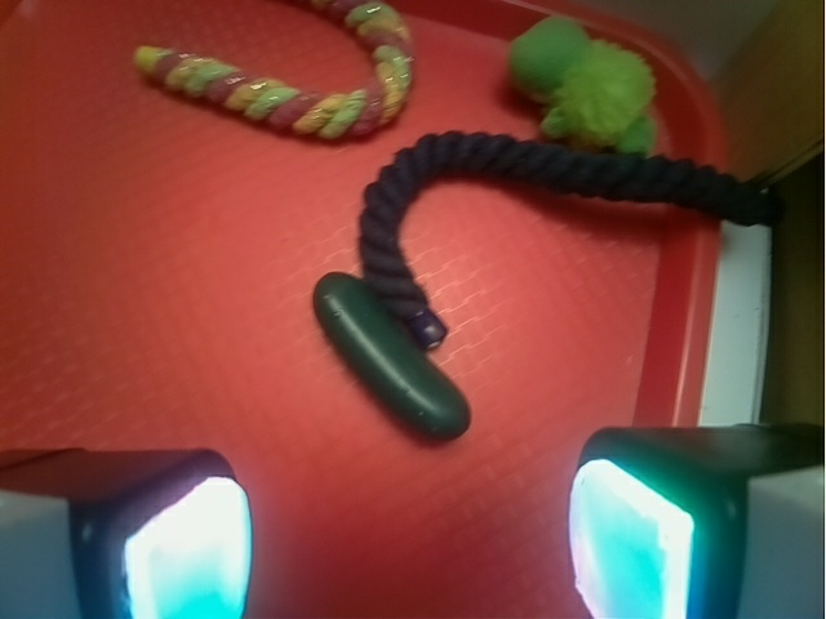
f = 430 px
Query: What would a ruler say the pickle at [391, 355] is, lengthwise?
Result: 7.4 cm
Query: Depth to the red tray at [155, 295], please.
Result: 17.0 cm
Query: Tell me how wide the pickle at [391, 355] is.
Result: 2.4 cm
